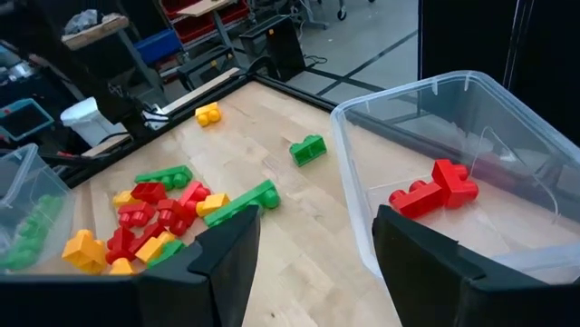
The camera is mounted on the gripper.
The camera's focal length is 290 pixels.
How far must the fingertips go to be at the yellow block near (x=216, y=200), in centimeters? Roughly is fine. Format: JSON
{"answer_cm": 43}
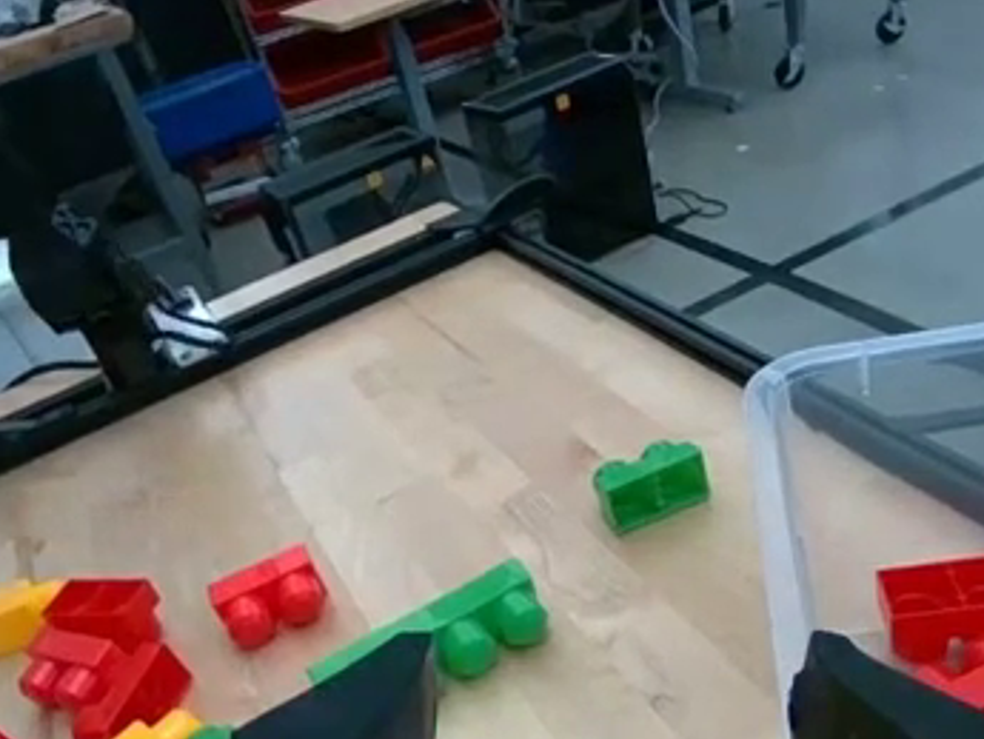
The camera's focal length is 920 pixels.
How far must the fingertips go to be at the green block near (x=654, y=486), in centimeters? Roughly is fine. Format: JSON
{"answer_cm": 44}
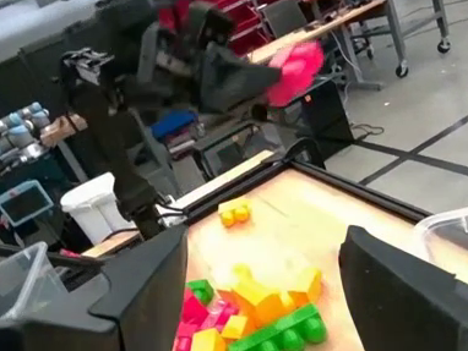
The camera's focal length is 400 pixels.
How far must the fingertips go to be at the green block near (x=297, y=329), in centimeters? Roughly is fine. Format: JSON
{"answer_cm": 44}
